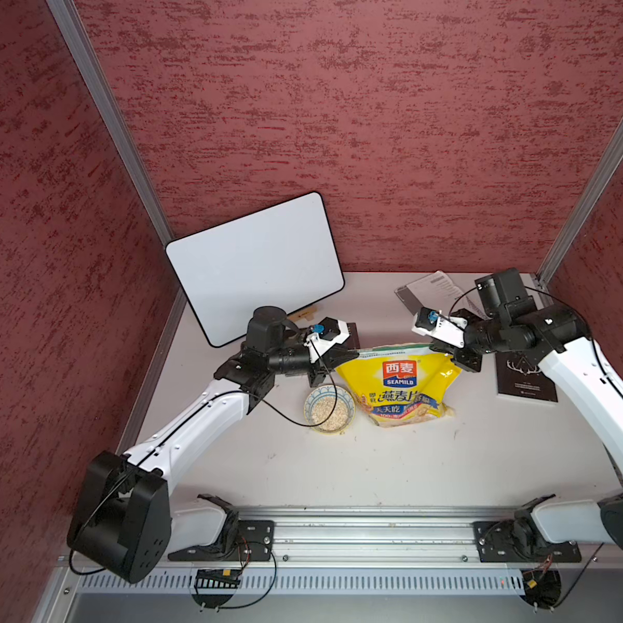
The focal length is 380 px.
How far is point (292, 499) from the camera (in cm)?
80.4
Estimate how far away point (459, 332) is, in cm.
65.8
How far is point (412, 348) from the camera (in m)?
0.744
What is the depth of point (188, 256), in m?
0.873
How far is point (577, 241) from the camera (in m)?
1.113
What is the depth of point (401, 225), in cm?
112.1
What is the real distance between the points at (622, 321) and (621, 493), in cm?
56.5
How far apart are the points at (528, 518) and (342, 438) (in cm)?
40.4
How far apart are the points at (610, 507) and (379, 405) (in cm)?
44.8
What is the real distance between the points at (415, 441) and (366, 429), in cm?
12.2
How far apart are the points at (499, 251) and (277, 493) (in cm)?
94.3
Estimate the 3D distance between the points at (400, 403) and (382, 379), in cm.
7.3
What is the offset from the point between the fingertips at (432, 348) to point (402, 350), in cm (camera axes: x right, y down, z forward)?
-5.9, 0.5, 0.3
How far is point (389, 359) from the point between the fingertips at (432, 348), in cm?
8.8
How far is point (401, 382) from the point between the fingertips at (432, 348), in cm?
10.5
